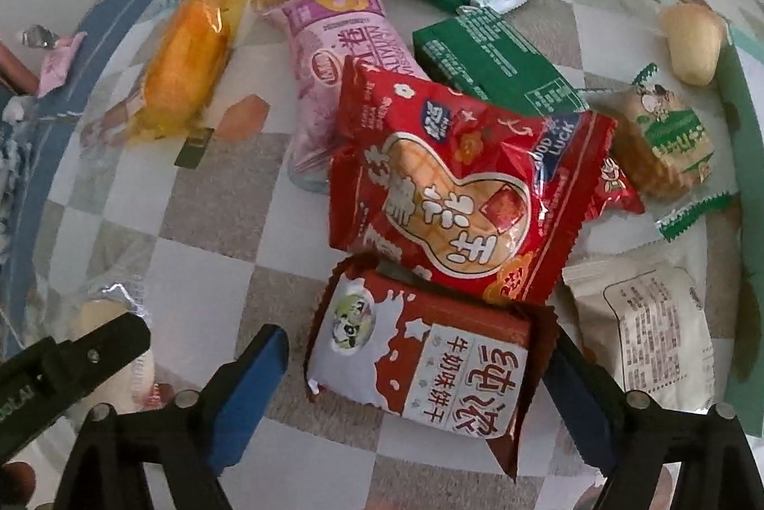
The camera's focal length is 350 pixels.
(1) How far would I have to move to get from the white printed packet at <641, 310> to the red-and-white packet at <473, 194> in a straight line? Give it in m.
Solution: 0.07 metres or so.
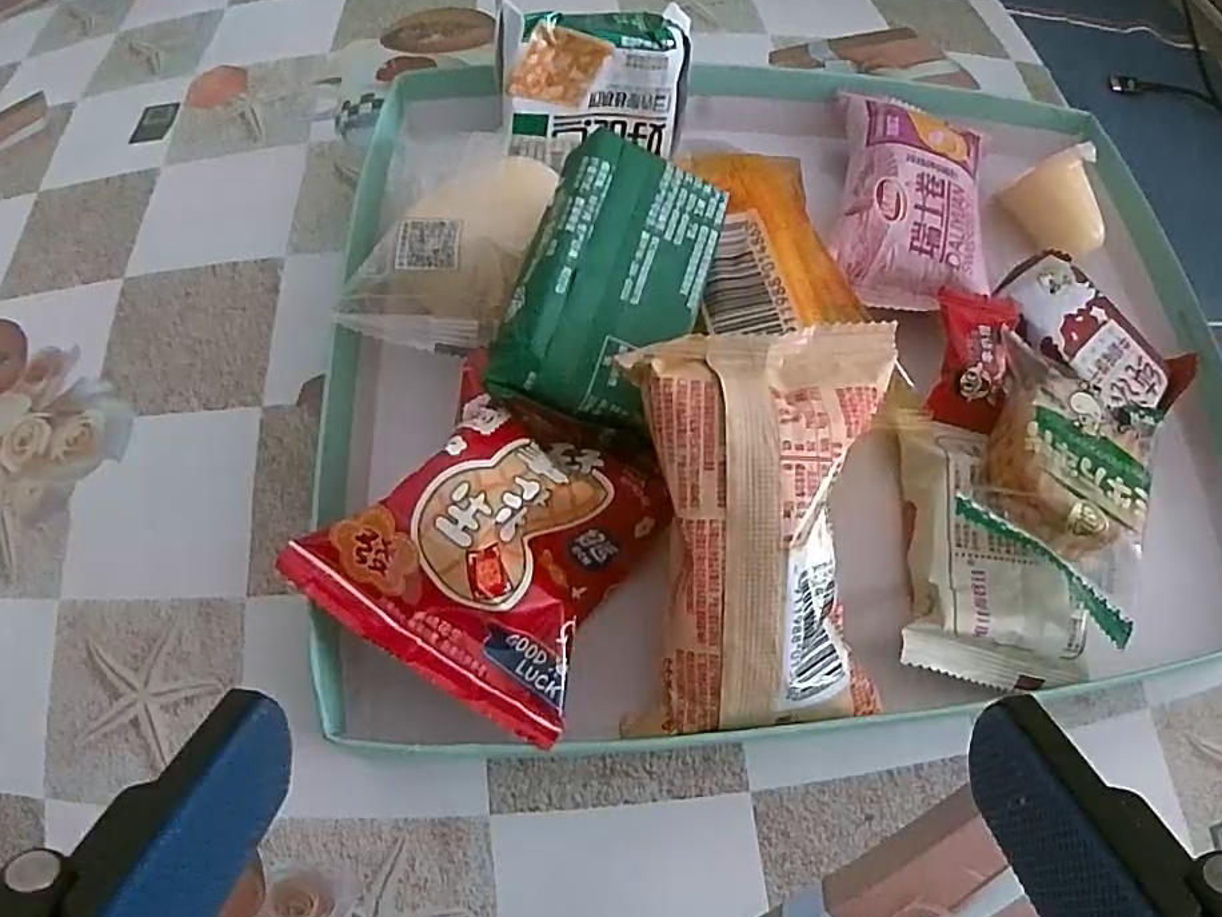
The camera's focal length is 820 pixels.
(2) How far would I have to move to get from the green pack at <619, 259> to the tray at <1219, 573> in a straight line? Give it in m.
Solution: 0.23 metres or so.
